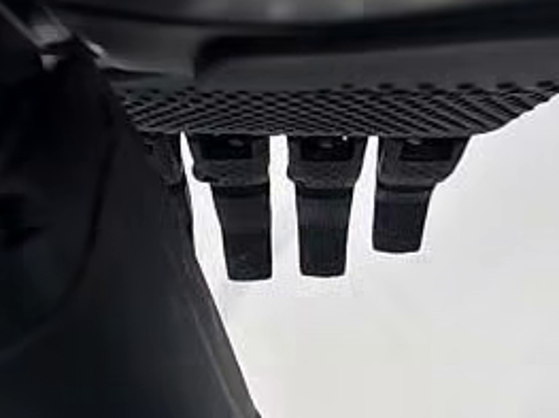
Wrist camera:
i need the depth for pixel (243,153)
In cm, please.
About 14.4 cm
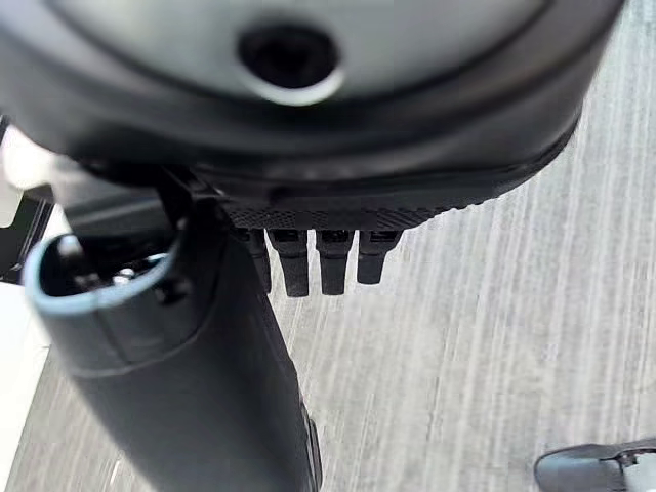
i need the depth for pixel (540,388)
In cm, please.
About 51.5 cm
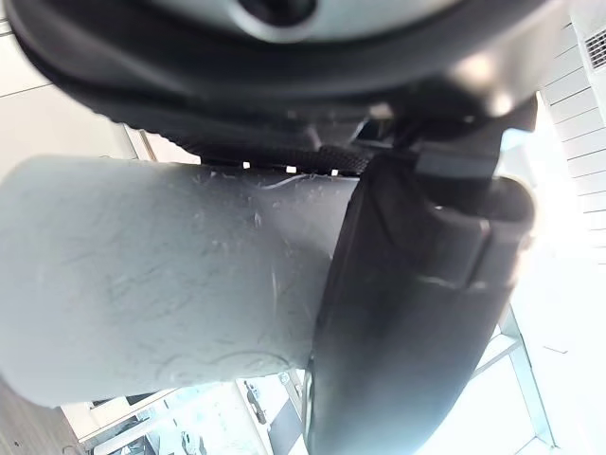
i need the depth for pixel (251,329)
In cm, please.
About 7.7 cm
